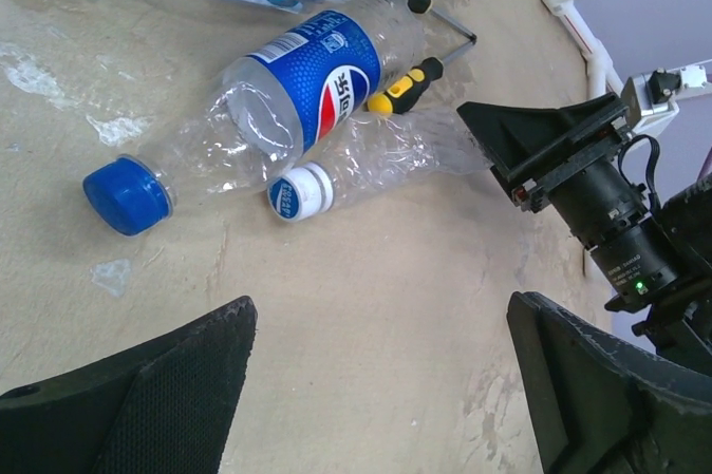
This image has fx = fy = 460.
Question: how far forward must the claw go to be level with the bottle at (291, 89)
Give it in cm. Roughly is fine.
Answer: 12

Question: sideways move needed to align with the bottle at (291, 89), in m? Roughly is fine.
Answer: 0.05 to the left

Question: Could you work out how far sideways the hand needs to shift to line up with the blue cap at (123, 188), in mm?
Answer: 108 to the left

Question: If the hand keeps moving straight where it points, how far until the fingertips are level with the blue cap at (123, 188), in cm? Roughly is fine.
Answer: 5

